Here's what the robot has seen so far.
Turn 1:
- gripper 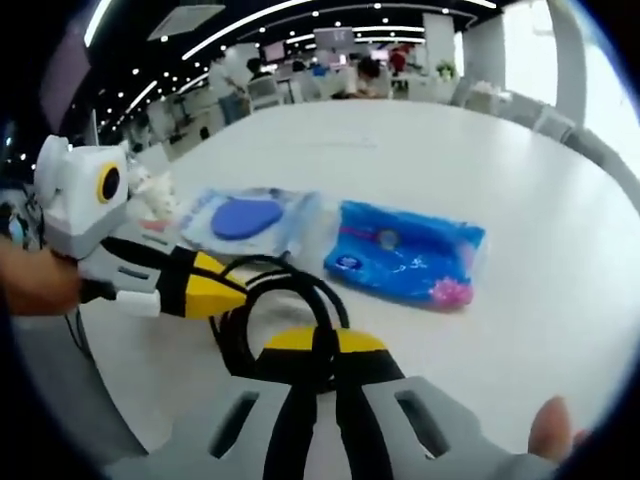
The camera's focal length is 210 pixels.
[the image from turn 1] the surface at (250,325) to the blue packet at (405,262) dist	5.6 inches
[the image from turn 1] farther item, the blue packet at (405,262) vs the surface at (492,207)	the surface at (492,207)
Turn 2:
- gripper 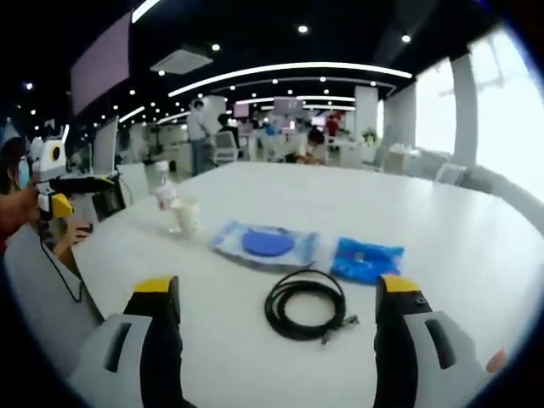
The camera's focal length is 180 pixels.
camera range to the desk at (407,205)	20.8 inches
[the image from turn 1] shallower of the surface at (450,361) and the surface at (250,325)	the surface at (450,361)
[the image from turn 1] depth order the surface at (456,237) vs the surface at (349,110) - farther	the surface at (349,110)
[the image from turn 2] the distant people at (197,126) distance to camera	129.7 inches
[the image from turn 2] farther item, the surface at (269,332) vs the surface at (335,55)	the surface at (335,55)
